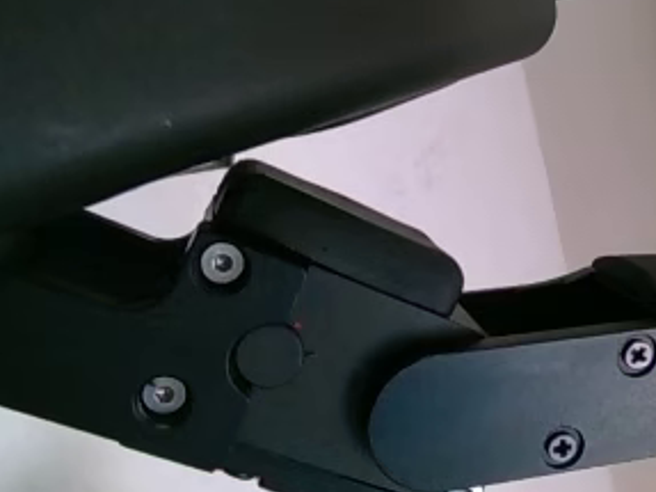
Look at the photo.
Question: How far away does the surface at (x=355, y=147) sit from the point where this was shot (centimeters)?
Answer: 39.9 centimeters

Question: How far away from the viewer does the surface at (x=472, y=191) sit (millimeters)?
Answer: 505 millimeters

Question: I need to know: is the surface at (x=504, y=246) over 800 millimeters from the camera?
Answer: No

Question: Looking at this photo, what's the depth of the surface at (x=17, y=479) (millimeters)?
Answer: 230 millimeters

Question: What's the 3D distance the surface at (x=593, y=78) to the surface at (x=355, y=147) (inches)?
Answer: 9.9 inches

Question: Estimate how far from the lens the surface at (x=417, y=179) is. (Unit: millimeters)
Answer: 448 millimeters

